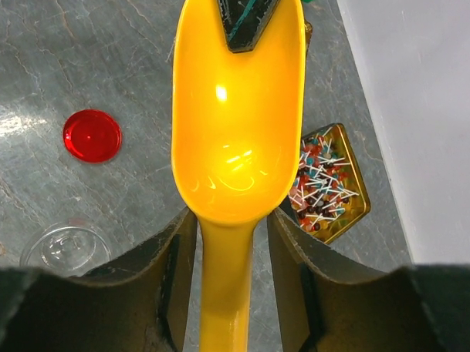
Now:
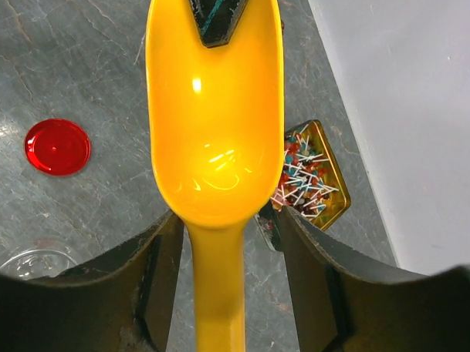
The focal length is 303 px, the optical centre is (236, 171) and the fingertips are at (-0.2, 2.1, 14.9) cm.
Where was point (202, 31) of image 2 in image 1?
[229, 37]
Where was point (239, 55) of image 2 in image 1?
[263, 62]
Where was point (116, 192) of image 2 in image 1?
[142, 182]
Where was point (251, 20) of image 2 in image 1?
[277, 29]
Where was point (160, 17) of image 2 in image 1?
[190, 22]
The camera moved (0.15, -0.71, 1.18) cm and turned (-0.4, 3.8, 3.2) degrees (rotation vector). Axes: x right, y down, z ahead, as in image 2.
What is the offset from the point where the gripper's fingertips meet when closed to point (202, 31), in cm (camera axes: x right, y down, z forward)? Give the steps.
Same point in image 1: (229, 37)
Lens distortion: small
Corrected for the turn = (229, 37) rotated by (0.4, -3.8, -3.2) degrees = (201, 35)
Disparity in y = 35 - 31 = 4 px, too small to triangulate
Depth by eye ~ 13.4 cm
Right of the camera = (x - centre x) * depth / focal length = (202 - 236) * 13.4 / 303 = -1.5 cm
Down from the camera = (y - centre y) * depth / focal length = (31 - 171) * 13.4 / 303 = -6.2 cm
Offset = (right, down, depth) - fingertips = (-1.5, -6.2, 13.4) - (-0.2, 2.1, 14.9) = (-1.3, -8.3, -1.5) cm
Between the fingers? no
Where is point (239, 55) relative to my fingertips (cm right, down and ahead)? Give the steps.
Same point in image 1: (263, 62)
Lens distortion: small
Corrected for the turn = (263, 62) rotated by (0.4, -3.8, -3.2) degrees = (237, 59)
Disparity in y = 59 - 55 = 4 px, too small to triangulate
Depth by eye ~ 13.9 cm
Right of the camera = (x - centre x) * depth / focal length = (239 - 236) * 13.9 / 303 = 0.1 cm
Down from the camera = (y - centre y) * depth / focal length = (55 - 171) * 13.9 / 303 = -5.3 cm
Offset = (right, down, depth) - fingertips = (0.1, -5.3, 13.9) - (-0.2, 2.1, 14.9) = (0.3, -7.4, -1.0) cm
Between the fingers? no
